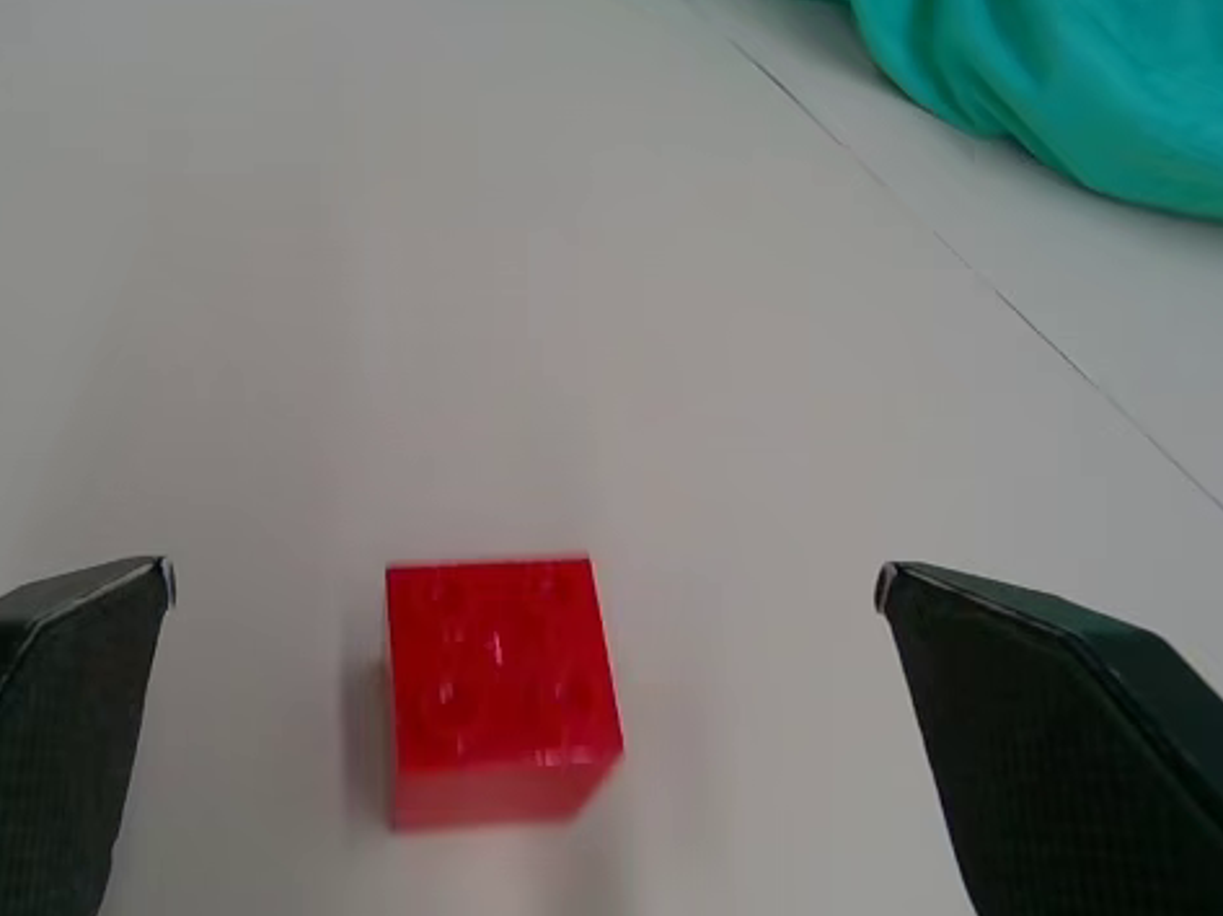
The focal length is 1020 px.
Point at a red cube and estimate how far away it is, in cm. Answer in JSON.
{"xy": [497, 684], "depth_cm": 13.4}
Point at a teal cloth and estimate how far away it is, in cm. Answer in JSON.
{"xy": [996, 42], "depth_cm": 28.0}
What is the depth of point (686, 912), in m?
0.154
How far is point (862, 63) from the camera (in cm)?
31.4
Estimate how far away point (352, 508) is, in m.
0.192
